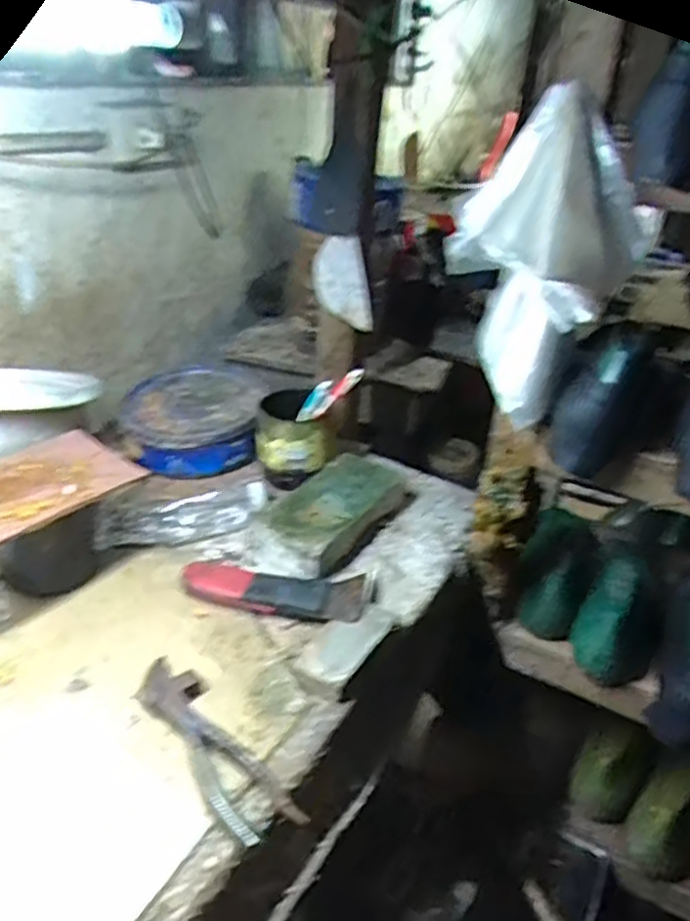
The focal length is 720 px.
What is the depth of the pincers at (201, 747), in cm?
54.0
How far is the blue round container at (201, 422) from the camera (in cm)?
92.3
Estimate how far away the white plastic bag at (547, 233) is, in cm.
63.2
